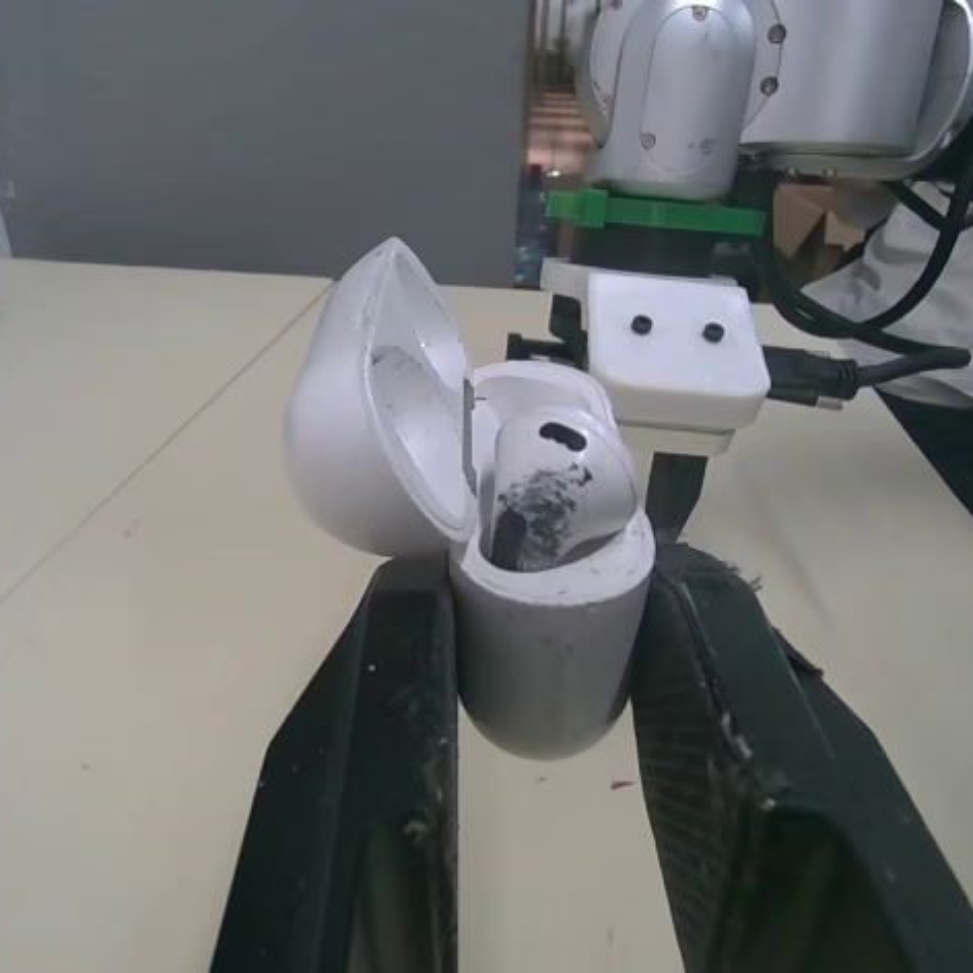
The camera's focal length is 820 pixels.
(1) I'm curious how wide the earbud is. Report lengths in inches. Use a full sentence.
Solution: The physical width of the earbud comes out to 0.5 inches.
(2) i need the depth for the earbud
Report lengths in inches. Use a full sentence.
Solution: The photo places the earbud at a depth of 3.0 inches.
